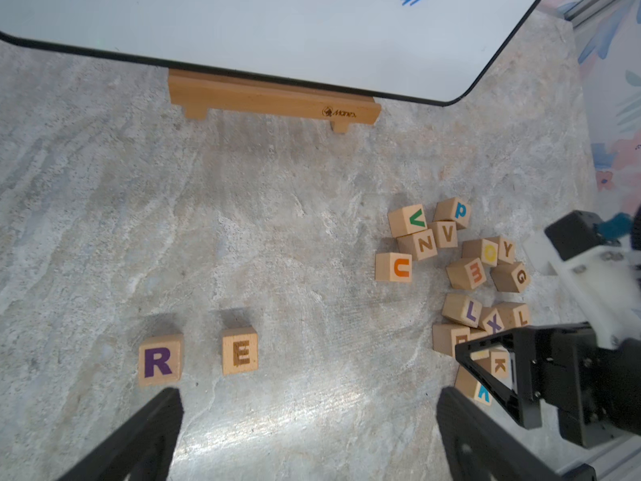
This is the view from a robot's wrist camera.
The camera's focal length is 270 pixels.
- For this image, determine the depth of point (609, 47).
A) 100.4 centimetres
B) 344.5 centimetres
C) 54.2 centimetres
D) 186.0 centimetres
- C) 54.2 centimetres
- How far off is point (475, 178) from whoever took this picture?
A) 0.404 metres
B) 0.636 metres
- A) 0.404 metres
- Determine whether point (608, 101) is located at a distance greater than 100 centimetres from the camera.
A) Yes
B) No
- B) No
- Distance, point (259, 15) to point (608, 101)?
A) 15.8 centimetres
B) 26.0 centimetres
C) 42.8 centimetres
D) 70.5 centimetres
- D) 70.5 centimetres
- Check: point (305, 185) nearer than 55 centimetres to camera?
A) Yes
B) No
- A) Yes
